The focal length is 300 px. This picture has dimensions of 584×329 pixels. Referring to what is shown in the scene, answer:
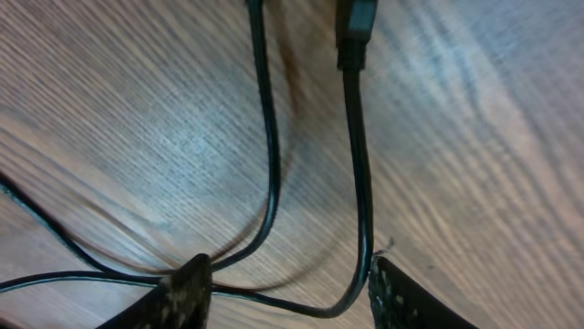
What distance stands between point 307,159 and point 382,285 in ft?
0.22

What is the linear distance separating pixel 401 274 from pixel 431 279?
0.334 feet

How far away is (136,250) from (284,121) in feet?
0.42

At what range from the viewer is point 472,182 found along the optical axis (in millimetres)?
131

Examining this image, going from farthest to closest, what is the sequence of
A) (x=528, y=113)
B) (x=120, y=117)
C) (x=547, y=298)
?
(x=547, y=298), (x=120, y=117), (x=528, y=113)

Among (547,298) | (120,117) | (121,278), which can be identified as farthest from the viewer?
(121,278)

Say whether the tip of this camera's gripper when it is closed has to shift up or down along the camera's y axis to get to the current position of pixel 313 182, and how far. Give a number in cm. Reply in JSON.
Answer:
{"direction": "up", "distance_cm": 2.6}

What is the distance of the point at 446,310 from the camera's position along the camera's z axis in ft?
0.20

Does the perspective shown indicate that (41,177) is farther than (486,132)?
Yes

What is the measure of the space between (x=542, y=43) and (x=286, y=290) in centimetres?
16.8

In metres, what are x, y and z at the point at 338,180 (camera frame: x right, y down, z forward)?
(0.021, 0.007, 0.138)

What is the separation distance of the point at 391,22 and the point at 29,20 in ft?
0.47

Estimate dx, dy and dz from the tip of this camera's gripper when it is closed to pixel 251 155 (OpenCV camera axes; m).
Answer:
(-0.018, -0.038, 0.042)

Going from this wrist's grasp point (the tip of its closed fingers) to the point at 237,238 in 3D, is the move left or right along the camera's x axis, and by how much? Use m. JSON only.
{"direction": "left", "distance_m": 0.029}

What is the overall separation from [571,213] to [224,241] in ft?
0.55

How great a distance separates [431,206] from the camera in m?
0.14

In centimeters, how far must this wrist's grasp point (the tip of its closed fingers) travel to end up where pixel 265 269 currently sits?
8.4

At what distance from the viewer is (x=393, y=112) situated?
0.12 meters

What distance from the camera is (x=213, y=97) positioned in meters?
0.13

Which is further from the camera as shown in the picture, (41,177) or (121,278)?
(121,278)

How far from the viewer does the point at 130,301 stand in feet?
0.68

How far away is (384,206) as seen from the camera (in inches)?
5.61

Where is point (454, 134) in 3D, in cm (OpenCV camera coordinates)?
(6.7, -1.3, 12.2)

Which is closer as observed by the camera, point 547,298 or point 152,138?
point 152,138

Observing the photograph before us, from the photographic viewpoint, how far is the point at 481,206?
136 millimetres

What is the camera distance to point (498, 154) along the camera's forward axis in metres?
0.12

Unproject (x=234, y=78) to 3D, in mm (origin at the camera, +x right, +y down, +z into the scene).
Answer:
(-24, -36, 121)
